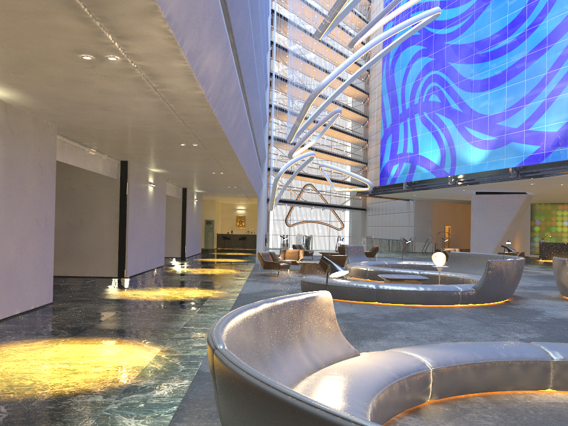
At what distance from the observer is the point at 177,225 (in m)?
27.0

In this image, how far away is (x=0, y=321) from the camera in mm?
8637

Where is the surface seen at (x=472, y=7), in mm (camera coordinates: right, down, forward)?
(11024, -12009, 32132)

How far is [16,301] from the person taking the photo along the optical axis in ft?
30.2

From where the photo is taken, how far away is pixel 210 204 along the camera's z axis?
130ft

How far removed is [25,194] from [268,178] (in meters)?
42.6

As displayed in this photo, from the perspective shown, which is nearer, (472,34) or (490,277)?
(490,277)

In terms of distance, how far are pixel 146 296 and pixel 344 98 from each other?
47.3m

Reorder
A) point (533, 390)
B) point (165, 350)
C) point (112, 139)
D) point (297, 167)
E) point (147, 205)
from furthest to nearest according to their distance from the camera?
1. point (297, 167)
2. point (147, 205)
3. point (112, 139)
4. point (165, 350)
5. point (533, 390)

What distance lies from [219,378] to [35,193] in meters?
8.61

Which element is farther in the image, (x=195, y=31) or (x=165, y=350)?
(x=165, y=350)

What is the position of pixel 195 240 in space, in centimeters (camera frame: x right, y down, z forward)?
(-480, 150, 2983)

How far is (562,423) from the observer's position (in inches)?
174

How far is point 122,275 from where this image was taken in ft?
52.7

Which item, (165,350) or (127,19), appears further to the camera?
(165,350)

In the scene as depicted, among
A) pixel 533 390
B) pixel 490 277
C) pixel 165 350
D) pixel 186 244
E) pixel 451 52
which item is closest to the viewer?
pixel 533 390

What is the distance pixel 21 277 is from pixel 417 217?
4069 centimetres

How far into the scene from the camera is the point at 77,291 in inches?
495

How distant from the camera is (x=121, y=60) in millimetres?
6425

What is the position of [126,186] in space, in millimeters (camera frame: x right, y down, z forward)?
(-4594, -784, 16137)

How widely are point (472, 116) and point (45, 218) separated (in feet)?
88.5

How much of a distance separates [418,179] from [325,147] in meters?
17.4

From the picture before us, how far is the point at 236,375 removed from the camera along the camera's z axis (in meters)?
2.16
